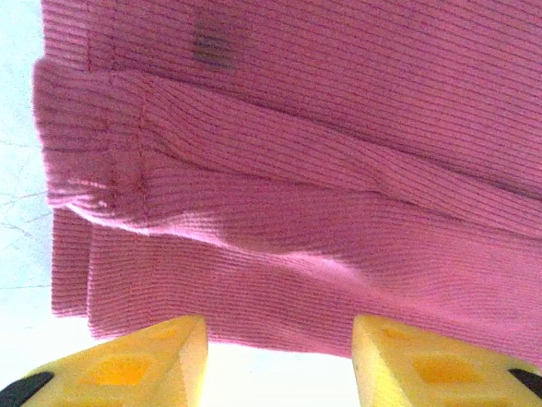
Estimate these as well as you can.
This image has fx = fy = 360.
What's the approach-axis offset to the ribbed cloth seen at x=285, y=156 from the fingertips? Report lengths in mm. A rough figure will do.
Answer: 15 mm.
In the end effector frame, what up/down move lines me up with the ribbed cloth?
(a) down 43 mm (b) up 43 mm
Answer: b
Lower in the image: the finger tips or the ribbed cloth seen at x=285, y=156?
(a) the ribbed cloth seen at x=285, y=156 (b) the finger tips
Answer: b
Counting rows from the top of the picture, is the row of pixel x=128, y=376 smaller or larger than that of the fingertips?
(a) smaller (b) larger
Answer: b
